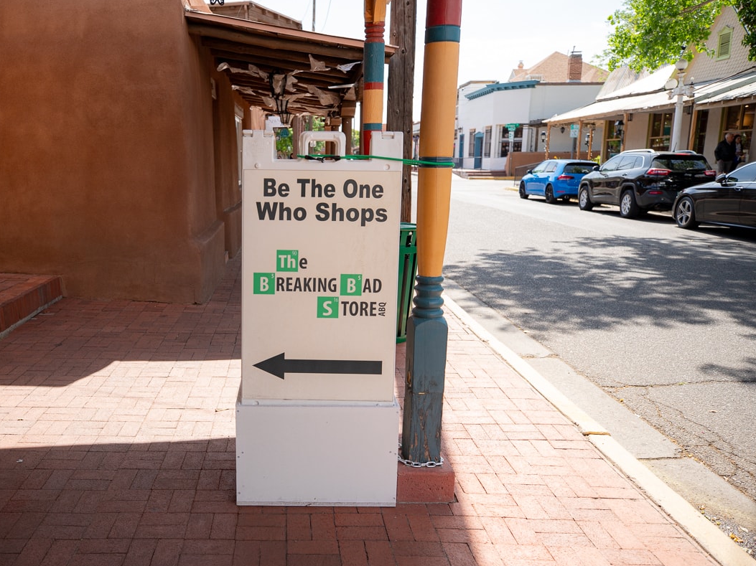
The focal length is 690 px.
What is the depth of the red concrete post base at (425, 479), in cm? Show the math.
Endpoints: (396, 479), (455, 479)
Real span ≈ 29.9 cm
Span in pixels = 455 - 396 = 59 px
Depth = focal length · real span / span in pixels = 690 · 29.9 / 59 = 349.7 cm
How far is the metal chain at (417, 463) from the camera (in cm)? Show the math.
Endpoints: (397, 453), (444, 461)
Real span ≈ 25.0 cm
Span in pixels = √((444 - 397)² + (461 - 453)²) = 48 px
Depth = focal length · real span / span in pixels = 690 · 25.0 / 48 = 359.4 cm
